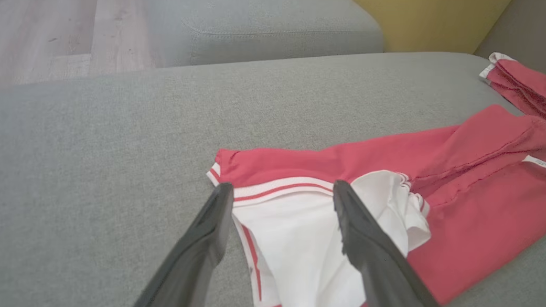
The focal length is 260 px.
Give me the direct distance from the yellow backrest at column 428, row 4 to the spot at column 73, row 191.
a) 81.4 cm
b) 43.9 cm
a) 81.4 cm
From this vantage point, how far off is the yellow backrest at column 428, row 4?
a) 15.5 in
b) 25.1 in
b) 25.1 in
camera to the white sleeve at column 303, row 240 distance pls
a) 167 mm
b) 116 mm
a) 167 mm
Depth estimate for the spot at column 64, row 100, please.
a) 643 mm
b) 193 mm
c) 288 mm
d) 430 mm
c) 288 mm
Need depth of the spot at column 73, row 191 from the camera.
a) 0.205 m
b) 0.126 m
a) 0.205 m
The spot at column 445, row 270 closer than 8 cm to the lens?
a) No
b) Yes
a) No
